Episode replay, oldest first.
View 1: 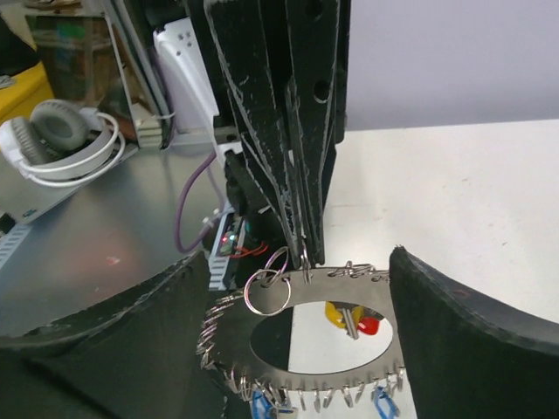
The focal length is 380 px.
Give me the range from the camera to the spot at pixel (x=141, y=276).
54 cm or so.

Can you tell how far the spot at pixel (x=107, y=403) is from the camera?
Maybe 7 cm.

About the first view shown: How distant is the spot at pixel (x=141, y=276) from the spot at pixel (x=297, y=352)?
Roughly 25 cm in a straight line.

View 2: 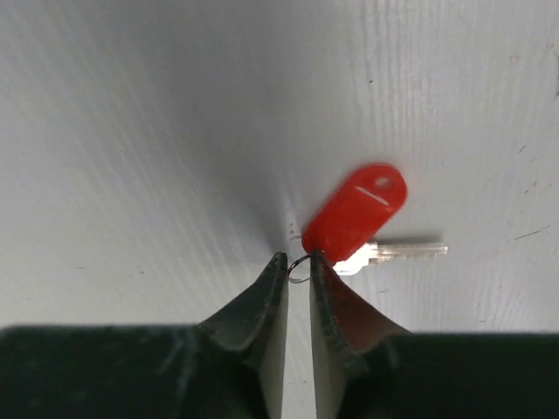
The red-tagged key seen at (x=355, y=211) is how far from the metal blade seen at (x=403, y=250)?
It's about 3 cm.

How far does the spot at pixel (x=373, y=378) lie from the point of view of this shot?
3 cm or so.

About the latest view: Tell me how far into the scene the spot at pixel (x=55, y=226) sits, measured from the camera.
Roughly 13 cm from the viewpoint.

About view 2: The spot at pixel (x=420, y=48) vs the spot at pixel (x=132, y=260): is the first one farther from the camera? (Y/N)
N

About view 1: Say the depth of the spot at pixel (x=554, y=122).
That's 64 cm.

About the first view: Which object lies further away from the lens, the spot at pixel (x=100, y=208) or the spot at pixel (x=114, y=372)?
The spot at pixel (x=100, y=208) is the more distant one.

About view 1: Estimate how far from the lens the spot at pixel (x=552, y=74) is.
Close to 64 cm.

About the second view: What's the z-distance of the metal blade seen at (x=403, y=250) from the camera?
Its depth is about 15 cm.

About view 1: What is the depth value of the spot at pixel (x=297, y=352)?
42 cm, roughly.

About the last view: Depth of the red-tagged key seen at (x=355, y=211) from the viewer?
Somewhere near 13 cm.

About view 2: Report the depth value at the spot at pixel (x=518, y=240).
Roughly 14 cm.

